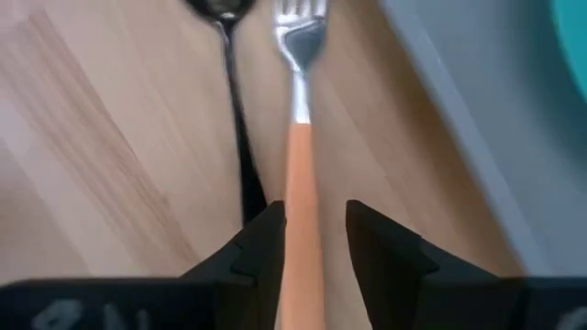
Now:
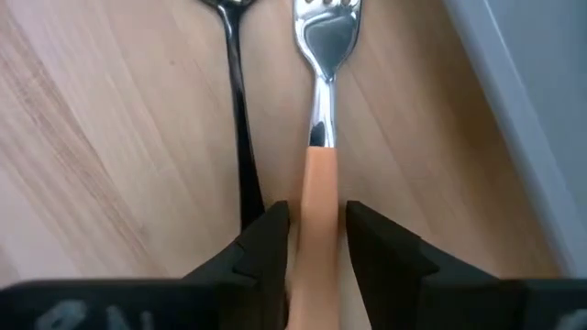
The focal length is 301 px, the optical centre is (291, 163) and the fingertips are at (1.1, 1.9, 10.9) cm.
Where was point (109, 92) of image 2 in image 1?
[135, 92]
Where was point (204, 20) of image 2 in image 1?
[206, 33]
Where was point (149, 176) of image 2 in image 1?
[169, 156]
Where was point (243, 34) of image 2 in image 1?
[236, 43]
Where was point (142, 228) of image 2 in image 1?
[164, 198]
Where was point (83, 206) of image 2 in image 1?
[116, 183]
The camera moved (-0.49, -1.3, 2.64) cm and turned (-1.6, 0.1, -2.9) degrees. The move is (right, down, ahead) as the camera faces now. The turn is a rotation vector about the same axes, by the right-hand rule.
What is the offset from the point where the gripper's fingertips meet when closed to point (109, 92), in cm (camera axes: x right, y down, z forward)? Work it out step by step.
Match in image 1: (135, 92)
Lens distortion: small
With the camera's turn undone = (135, 92) rotated by (1.6, -0.1, 2.9) degrees = (137, 75)
Parallax in x = 137 - 109 = 28 px
Pixels from centre = 137 - 291 = -154 px
Depth = (focal length · move right - pixels from centre · move ahead) / parallax = (301 · (-0.49) - (-154) · 2.64) / 28 = (-147.49 - (-406.56)) / 28 = 259.07 / 28 = 9.3 cm
Right of the camera = (x - centre x) · depth / focal length = (109 - 291) · 9.3 / 301 = -5.6 cm
Down from the camera = (y - centre y) · depth / focal length = (92 - 163) · 9.3 / 301 = -2.2 cm
Offset = (right, down, depth) - fingertips = (-5.6, -2.2, 9.3) - (1.1, 1.9, 10.9) = (-6.7, -4.1, -1.6) cm
Would closing now pinch that exact spot? no
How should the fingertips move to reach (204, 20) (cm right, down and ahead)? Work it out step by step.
Match in image 1: (206, 33)
Lens distortion: small
With the camera's turn undone = (206, 33) rotated by (1.6, -0.1, 2.9) degrees = (211, 19)
Parallax in x = 211 - 204 = 7 px, too small to triangulate
Estimated depth ≈ 9.4 cm
Right of the camera = (x - centre x) · depth / focal length = (204 - 291) · 9.4 / 301 = -2.7 cm
Down from the camera = (y - centre y) · depth / focal length = (20 - 163) · 9.4 / 301 = -4.5 cm
Offset = (right, down, depth) - fingertips = (-2.7, -4.5, 9.4) - (1.1, 1.9, 10.9) = (-3.8, -6.4, -1.5) cm
Would closing now pinch that exact spot? no
